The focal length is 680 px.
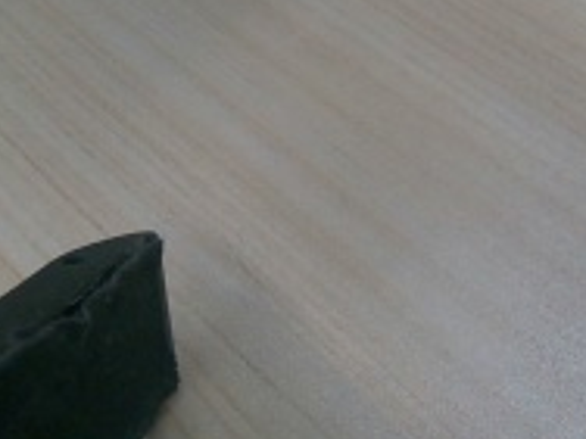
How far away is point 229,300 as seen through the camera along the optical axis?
0.11 metres

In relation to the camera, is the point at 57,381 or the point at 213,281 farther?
the point at 213,281

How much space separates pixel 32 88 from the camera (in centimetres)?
13.3

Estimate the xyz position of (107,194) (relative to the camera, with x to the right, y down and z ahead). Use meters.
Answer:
(-0.029, -0.004, 0.120)

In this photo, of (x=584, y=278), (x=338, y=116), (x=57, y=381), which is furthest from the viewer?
(x=338, y=116)

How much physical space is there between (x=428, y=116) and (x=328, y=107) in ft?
0.06

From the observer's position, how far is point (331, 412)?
97mm

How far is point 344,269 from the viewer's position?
0.11 m

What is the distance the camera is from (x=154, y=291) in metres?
0.08

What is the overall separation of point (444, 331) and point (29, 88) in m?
0.09

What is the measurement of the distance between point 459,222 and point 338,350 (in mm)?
28

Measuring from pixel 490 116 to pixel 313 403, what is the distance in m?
0.06

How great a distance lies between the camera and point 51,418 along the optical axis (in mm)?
68

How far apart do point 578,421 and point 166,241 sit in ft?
0.23

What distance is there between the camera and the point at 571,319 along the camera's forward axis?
9.6 centimetres

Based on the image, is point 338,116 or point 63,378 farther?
point 338,116

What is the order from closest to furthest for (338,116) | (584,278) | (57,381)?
(57,381) → (584,278) → (338,116)

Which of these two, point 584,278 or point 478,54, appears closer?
point 584,278

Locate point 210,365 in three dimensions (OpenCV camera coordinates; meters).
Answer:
(-0.011, 0.021, 0.104)

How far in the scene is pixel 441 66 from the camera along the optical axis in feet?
0.39

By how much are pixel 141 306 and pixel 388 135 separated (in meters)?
0.05

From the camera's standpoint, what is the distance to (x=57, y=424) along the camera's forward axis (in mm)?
69

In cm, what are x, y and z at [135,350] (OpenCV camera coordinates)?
(-1.7, 1.4, 8.0)
